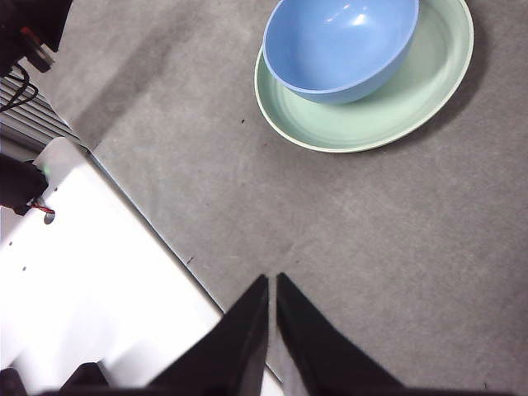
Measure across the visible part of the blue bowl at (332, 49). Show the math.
Real size ≈ 12.8 cm
Opposite edges: (263, 51), (407, 51)
Size in the image = 407 - 263 = 144 px
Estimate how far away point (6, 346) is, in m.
0.44
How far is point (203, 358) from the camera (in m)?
0.07
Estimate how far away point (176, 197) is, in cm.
40.8
